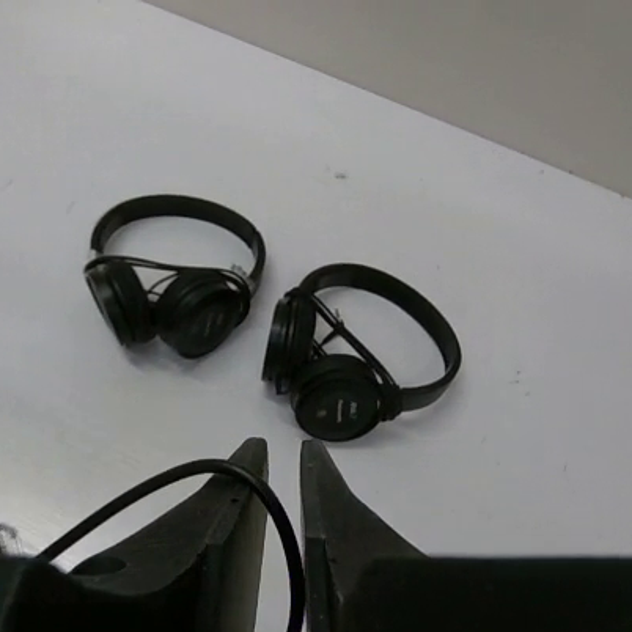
In a sideways sweep starting at the far right edge of the camera view, does the gripper line up with the headphones at (x=203, y=302) before or after its current spot? Answer: After.
Suppose the headphones at (x=203, y=302) gets bumped rightward in the photo. Does that move it toward the centre? Answer: Yes.
